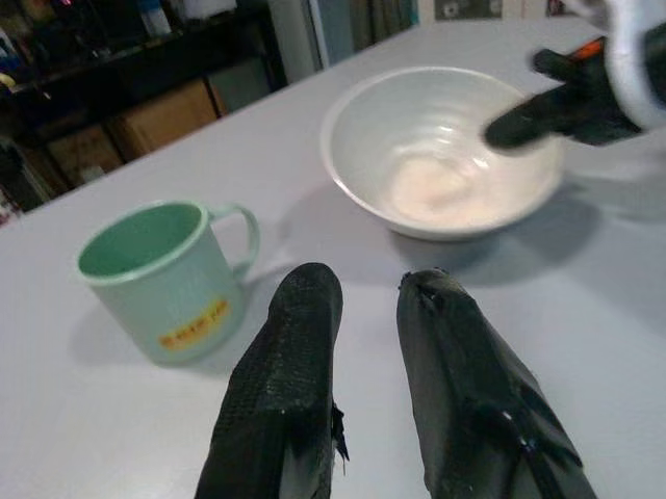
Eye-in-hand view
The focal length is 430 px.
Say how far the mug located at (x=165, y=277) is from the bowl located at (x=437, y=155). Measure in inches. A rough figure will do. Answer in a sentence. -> Between the mug located at (x=165, y=277) and the bowl located at (x=437, y=155), the distance is 9 inches.
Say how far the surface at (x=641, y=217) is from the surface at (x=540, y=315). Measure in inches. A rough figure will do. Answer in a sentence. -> Between the surface at (x=641, y=217) and the surface at (x=540, y=315), the distance is 5 inches.
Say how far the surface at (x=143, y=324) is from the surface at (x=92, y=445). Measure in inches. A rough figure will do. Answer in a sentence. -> Between the surface at (x=143, y=324) and the surface at (x=92, y=445), the distance is 3 inches.
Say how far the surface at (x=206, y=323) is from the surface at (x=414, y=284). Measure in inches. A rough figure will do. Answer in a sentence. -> Between the surface at (x=206, y=323) and the surface at (x=414, y=284), the distance is 8 inches.
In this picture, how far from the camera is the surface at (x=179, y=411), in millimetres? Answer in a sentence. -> The camera is separated from the surface at (x=179, y=411) by 248 millimetres.
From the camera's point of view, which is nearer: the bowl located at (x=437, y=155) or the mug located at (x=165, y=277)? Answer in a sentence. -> Depth-wise, of the bowl located at (x=437, y=155) and the mug located at (x=165, y=277), the nearer is the mug.
